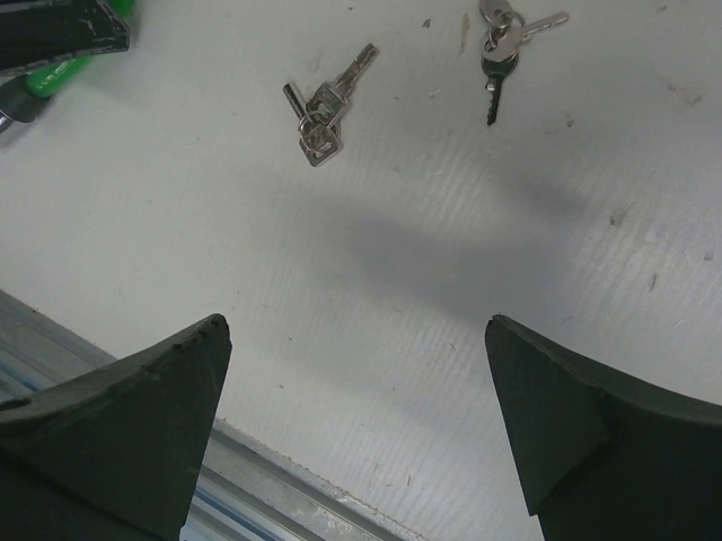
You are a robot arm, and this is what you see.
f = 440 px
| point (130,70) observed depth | 0.233 meters. |
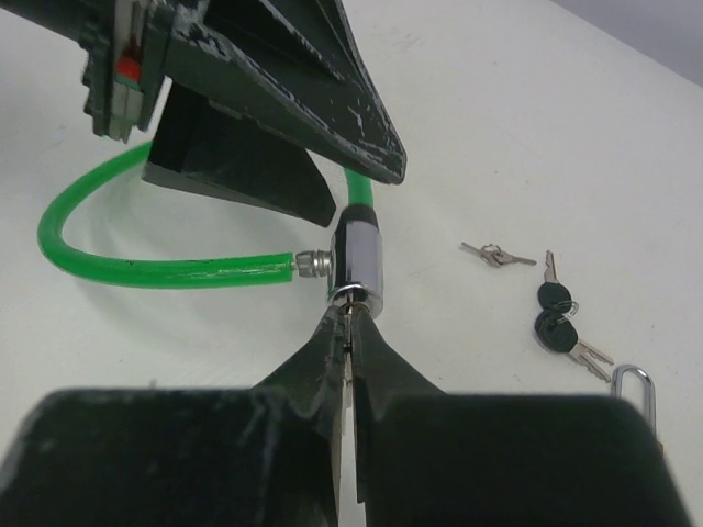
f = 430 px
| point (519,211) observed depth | 0.342 meters. |
